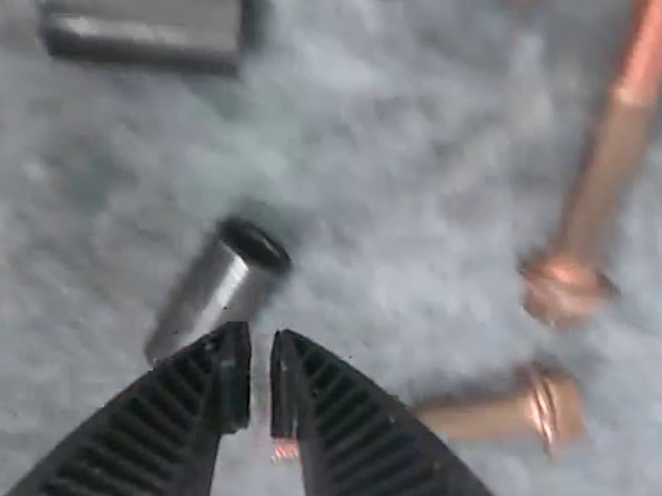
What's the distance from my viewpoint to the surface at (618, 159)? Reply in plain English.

Looking through the camera, the surface at (618, 159) is about 14.3 centimetres away.

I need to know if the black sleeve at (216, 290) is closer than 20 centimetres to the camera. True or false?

true

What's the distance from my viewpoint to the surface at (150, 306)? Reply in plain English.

The image puts the surface at (150, 306) at a depth of 16.5 centimetres.

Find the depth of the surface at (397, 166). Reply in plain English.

Measured from the camera, the surface at (397, 166) is 14.9 centimetres away.

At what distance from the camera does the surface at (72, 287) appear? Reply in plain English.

From the lens, the surface at (72, 287) is about 16.4 centimetres away.

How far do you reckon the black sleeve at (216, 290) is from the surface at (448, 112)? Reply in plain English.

The real-world distance between the black sleeve at (216, 290) and the surface at (448, 112) is approximately 6.1 centimetres.

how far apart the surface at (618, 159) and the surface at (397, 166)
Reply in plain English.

The segment joining the surface at (618, 159) and the surface at (397, 166) has a length of 4.4 centimetres.

